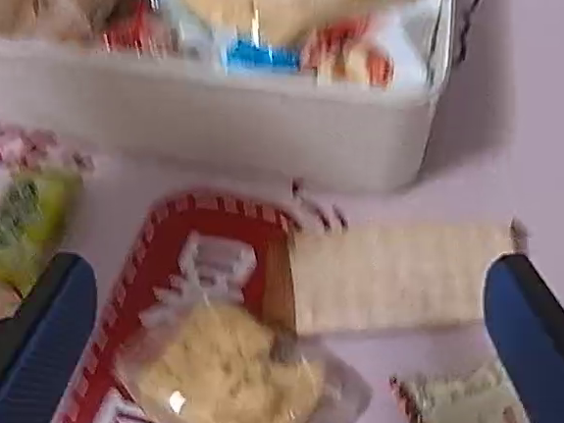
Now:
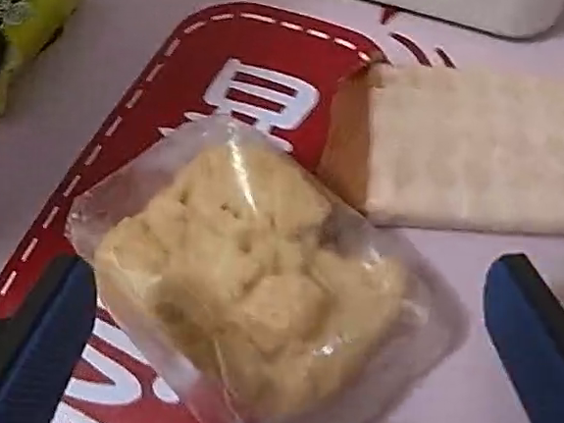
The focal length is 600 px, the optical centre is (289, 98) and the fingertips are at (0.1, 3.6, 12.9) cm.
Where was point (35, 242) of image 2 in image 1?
[87, 382]
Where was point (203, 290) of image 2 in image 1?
[207, 398]
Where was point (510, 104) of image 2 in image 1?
[384, 249]
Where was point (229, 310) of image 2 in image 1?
[224, 408]
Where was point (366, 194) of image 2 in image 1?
[295, 323]
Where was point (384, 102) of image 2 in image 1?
[300, 259]
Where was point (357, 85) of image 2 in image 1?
[281, 248]
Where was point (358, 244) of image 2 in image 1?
[293, 357]
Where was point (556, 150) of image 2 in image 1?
[417, 276]
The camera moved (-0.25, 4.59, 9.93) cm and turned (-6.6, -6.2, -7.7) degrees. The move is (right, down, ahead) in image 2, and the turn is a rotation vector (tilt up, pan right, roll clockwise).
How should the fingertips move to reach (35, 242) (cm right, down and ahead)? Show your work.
Same point in image 1: (87, 382)
Lens distortion: too large to triangulate
Estimated depth ≈ 18.0 cm
Right of the camera ≈ -8.3 cm
Down from the camera ≈ 4.7 cm
From the fingertips = (right, down, depth) - fingertips = (-8.3, 4.7, 18.0) - (0.1, 3.6, 12.9) = (-8.4, 1.1, 5.1) cm
Between the fingers? no
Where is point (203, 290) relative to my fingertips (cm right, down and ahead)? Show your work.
Same point in image 1: (207, 398)
Lens distortion: too large to triangulate
Estimated depth ≈ 13.6 cm
Right of the camera ≈ -2.1 cm
Down from the camera ≈ 4.5 cm
From the fingertips = (right, down, depth) - fingertips = (-2.1, 4.5, 13.6) - (0.1, 3.6, 12.9) = (-2.2, 0.9, 0.7) cm
Between the fingers? maybe
